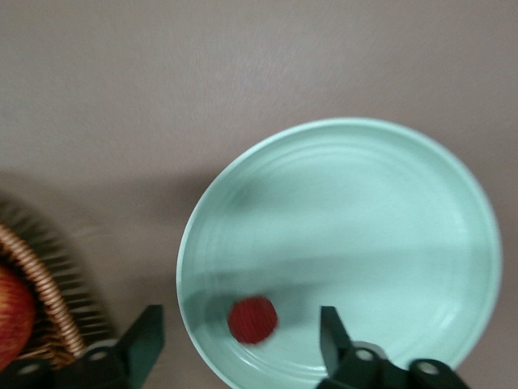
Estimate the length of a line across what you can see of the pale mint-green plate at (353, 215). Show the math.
Actual size ~ 18.9 cm
Edge pixels: (177, 274), (497, 227)
Size in the image = sqrt((497 - 177)**2 + (274 - 227)**2) = 323 px
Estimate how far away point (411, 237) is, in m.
0.20
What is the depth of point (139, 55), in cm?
18.6
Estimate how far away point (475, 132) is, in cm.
19.7
